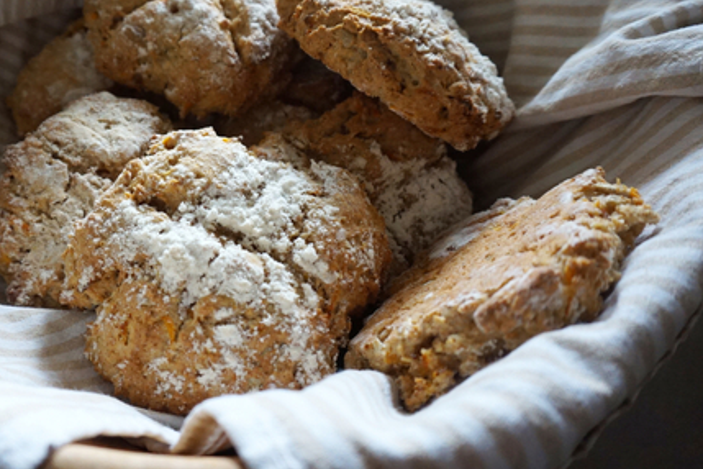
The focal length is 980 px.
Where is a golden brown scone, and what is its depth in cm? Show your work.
Pixel: (223, 271)
Opposite edges: (92, 300), (384, 232)
Span in pixels = √((384 - 92)² + (300 - 232)²) = 300 px
Real span ≈ 7.8 cm
Depth = focal length × real span / span in pixels = 980 × 7.8 / 300 = 25.5 cm
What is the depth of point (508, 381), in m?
0.203
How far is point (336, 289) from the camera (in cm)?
25.8
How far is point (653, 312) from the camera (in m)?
0.212
